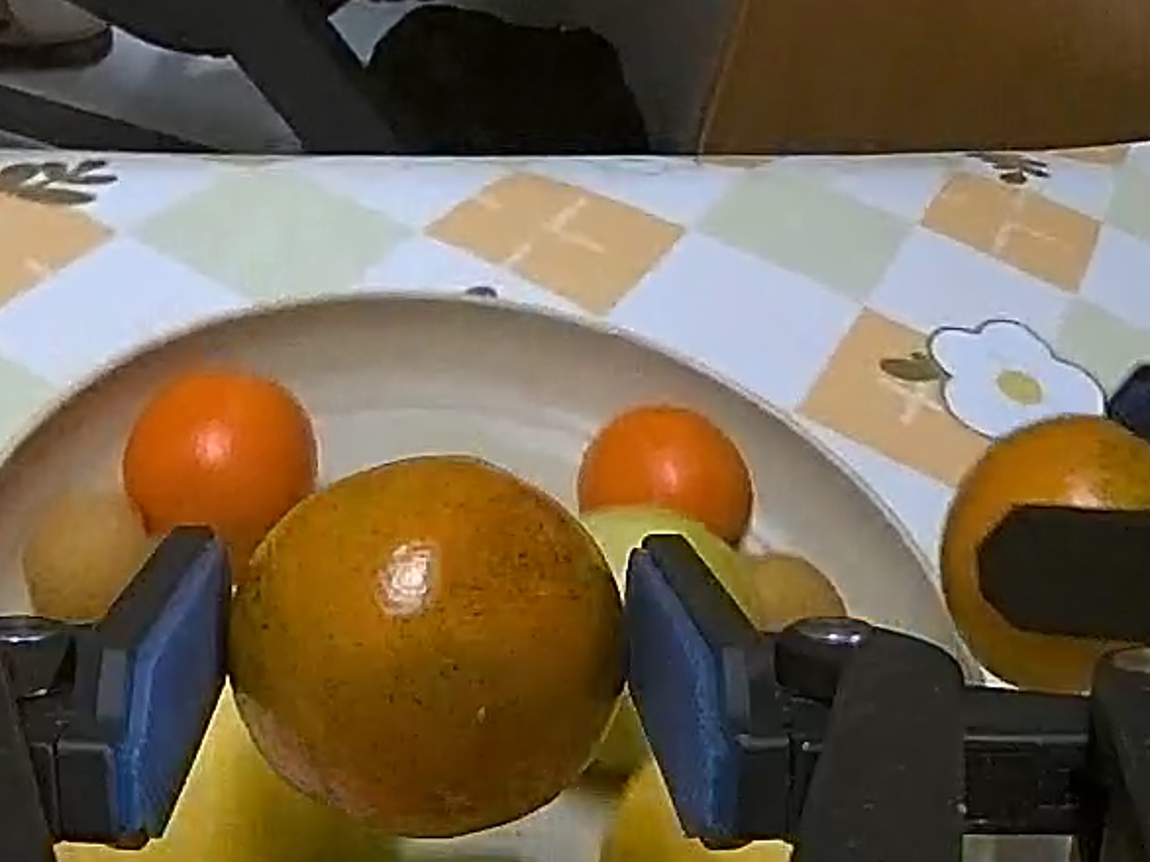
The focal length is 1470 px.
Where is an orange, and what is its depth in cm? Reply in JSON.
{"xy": [426, 641], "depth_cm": 13.5}
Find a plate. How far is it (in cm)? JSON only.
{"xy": [856, 491], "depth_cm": 29.9}
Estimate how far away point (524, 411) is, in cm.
32.4
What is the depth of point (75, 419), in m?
0.28
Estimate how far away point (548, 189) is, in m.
0.42
